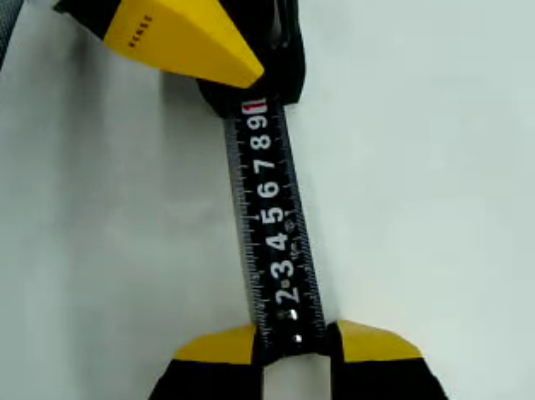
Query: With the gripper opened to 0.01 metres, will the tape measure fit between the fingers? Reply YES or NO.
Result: NO.
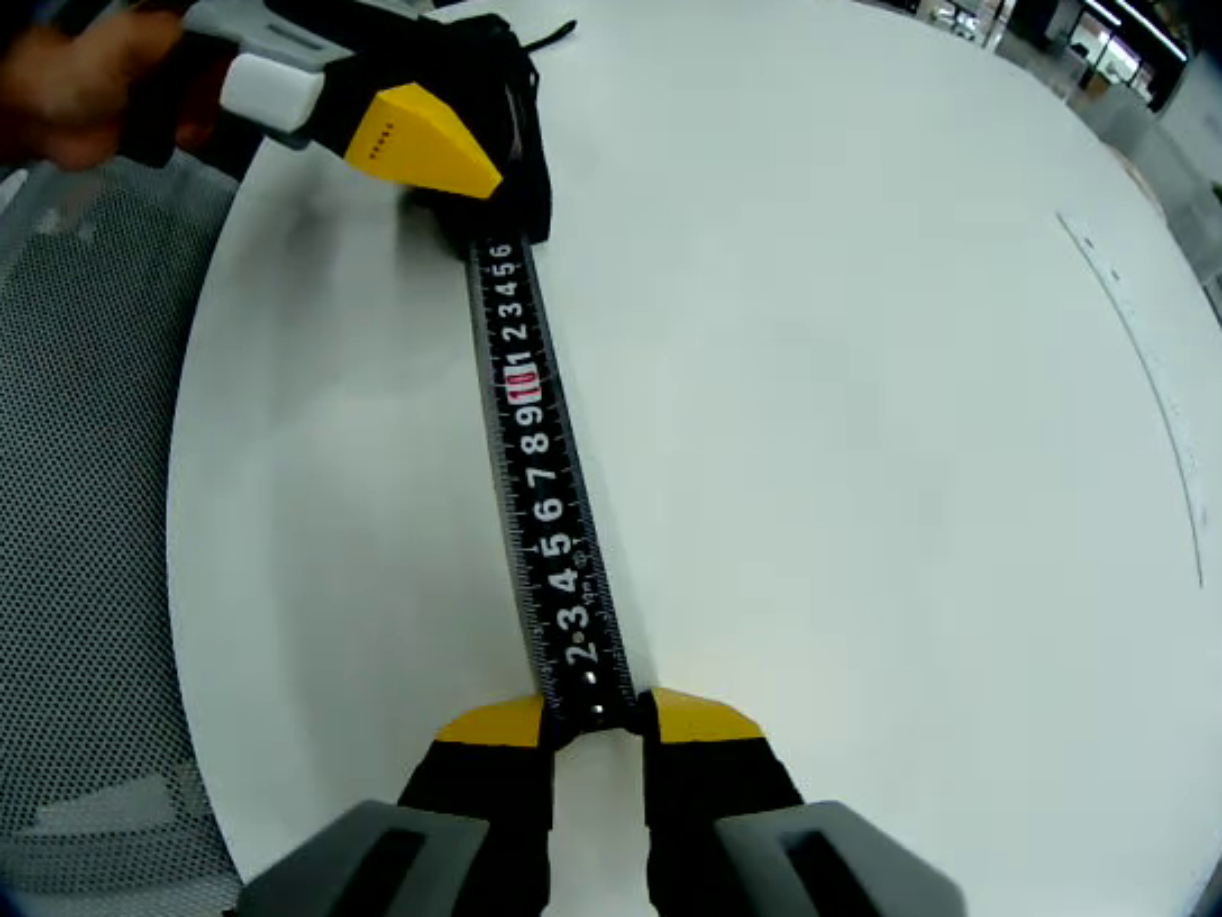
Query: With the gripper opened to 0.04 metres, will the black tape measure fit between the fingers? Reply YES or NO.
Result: YES.
